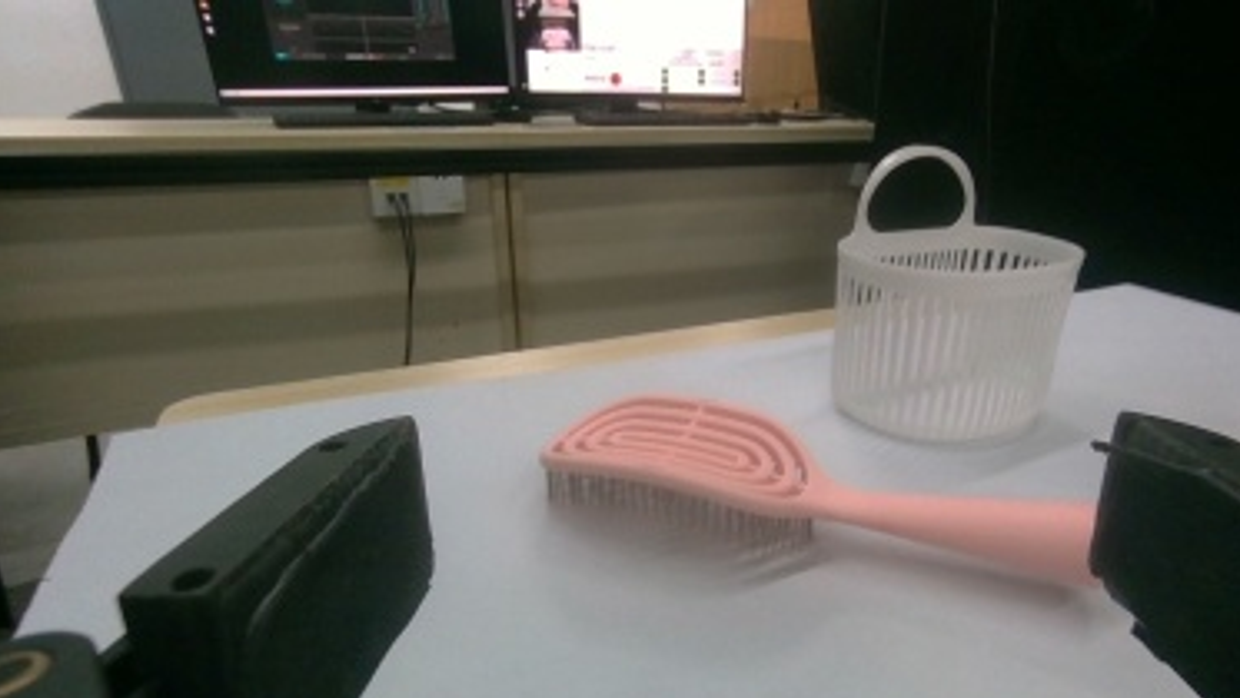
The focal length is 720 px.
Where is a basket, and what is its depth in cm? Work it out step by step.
Location: (955, 290)
Opposite edges: (839, 271), (1057, 329)
Span in pixels = sqrt((1057 - 839)**2 + (329 - 271)**2) = 226 px
Actual span ~ 11.5 cm
Distance = focal length * actual span / span in pixels = 720 * 11.5 / 226 = 36.6 cm
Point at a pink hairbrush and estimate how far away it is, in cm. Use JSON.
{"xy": [686, 457], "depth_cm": 29.5}
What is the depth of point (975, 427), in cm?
37.4
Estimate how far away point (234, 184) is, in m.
1.189
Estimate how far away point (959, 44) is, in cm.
140.8
